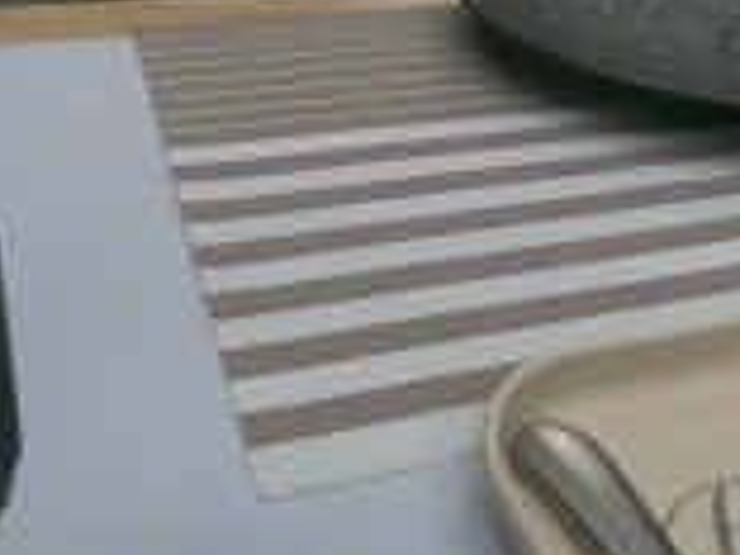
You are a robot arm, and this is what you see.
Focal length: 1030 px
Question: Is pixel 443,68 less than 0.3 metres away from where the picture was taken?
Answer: no

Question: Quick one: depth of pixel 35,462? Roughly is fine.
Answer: 0.22 metres

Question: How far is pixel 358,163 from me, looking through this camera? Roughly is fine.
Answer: 0.33 metres

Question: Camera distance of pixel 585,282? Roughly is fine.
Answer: 0.28 metres

